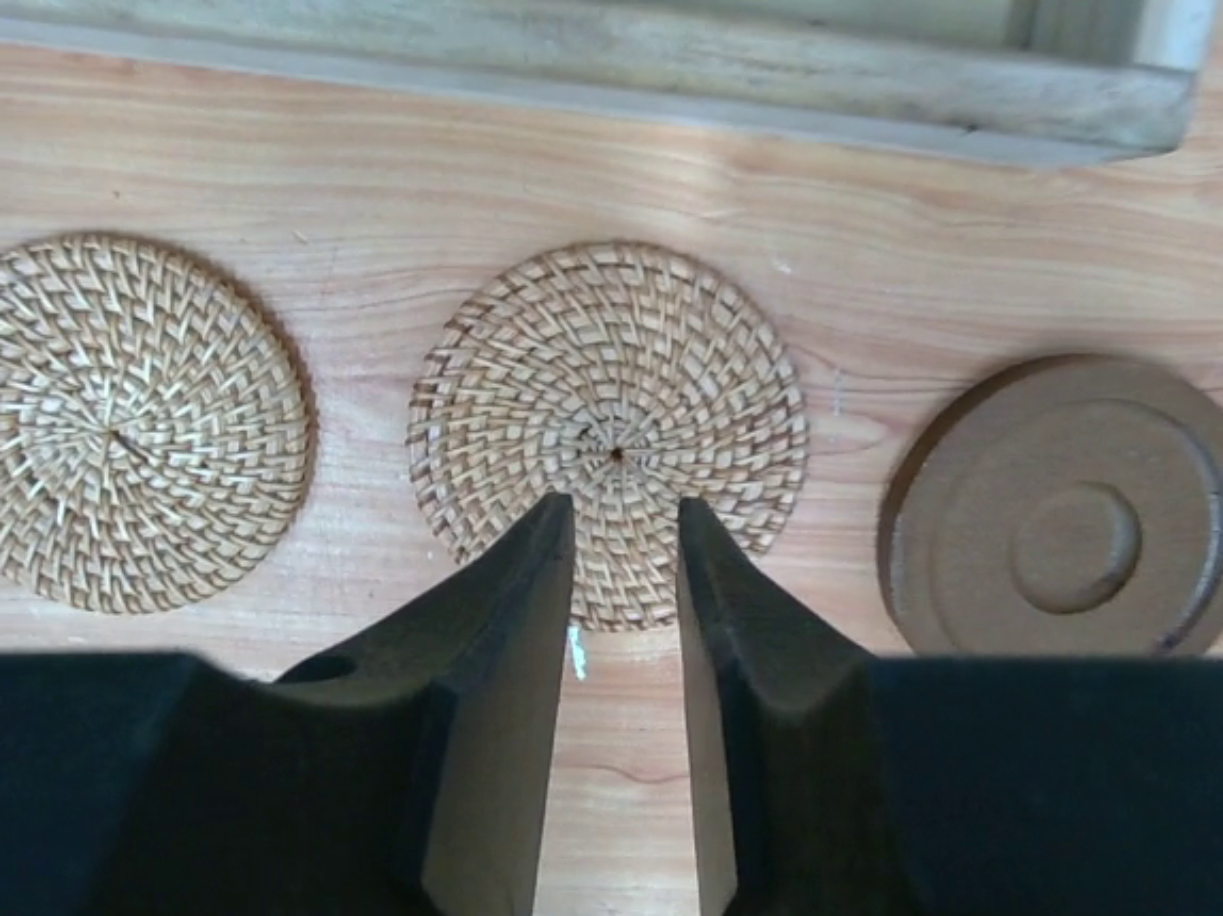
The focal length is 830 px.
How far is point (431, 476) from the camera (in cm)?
22.1
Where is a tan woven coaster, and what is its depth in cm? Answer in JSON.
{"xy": [610, 373], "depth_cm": 21.9}
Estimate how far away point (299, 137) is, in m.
0.205
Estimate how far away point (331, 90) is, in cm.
20.4
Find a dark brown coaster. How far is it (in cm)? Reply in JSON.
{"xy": [1074, 512], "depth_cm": 23.6}
